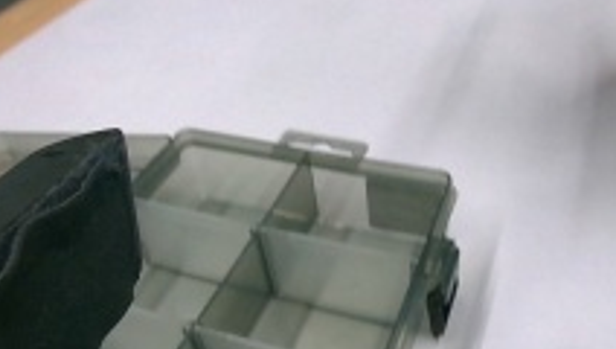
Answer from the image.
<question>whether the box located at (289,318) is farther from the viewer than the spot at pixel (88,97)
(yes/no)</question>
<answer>No.</answer>
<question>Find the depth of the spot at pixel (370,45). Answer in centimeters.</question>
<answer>The depth is 43.5 cm.</answer>
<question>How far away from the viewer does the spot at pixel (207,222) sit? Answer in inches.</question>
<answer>Roughly 10.1 in from the viewpoint.</answer>
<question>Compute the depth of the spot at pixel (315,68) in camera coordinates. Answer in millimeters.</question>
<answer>420 mm.</answer>
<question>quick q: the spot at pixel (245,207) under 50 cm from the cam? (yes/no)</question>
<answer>Yes.</answer>
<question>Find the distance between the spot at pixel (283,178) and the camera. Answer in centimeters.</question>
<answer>It's about 28.6 cm away.</answer>
